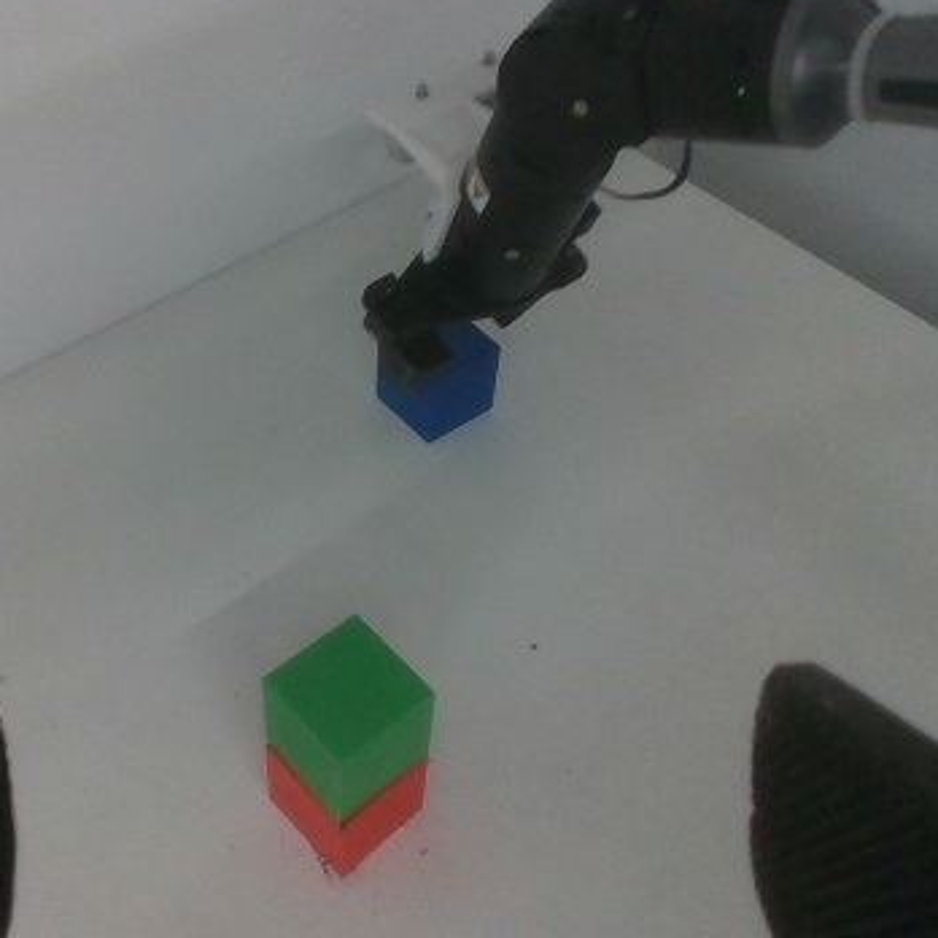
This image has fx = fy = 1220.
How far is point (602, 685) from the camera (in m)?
0.610
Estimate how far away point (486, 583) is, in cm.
65.2
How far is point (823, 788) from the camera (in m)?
0.103
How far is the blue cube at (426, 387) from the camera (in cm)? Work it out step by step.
True size ~ 7.0 cm
Edges: (382, 400), (496, 367)
Size in pixels = sqrt((496 - 382)**2 + (400 - 367)**2) = 119 px
Distance from the camera = focal length * true size / size in pixels = 1220 * 7.0 / 119 = 71.8 cm
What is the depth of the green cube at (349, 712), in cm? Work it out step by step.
True size ~ 6.3 cm
Edges: (290, 762), (406, 665)
Size in pixels = sqrt((406 - 290)**2 + (762 - 665)**2) = 151 px
Distance from the camera = focal length * true size / size in pixels = 1220 * 6.3 / 151 = 50.9 cm
